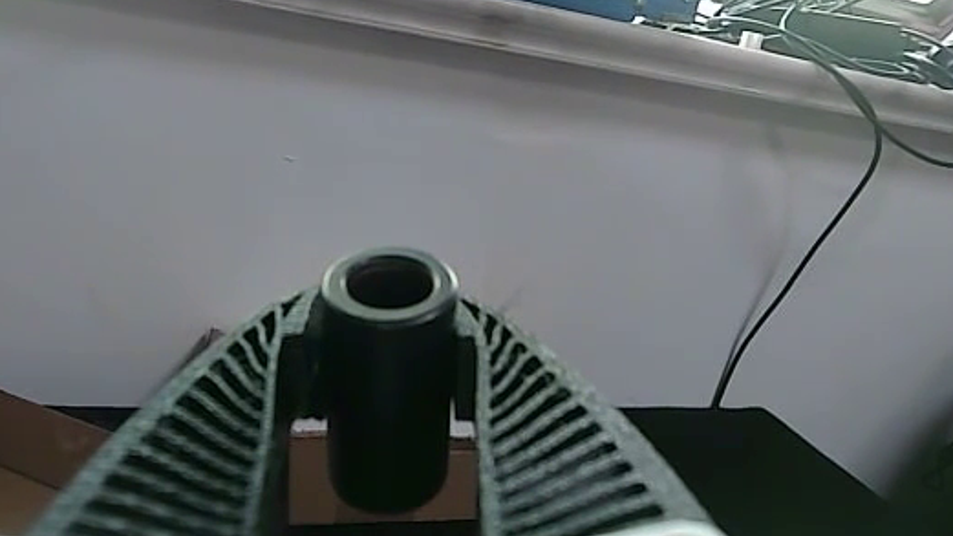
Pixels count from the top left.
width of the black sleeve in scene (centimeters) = 2
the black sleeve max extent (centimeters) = 4
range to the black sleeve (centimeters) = 12
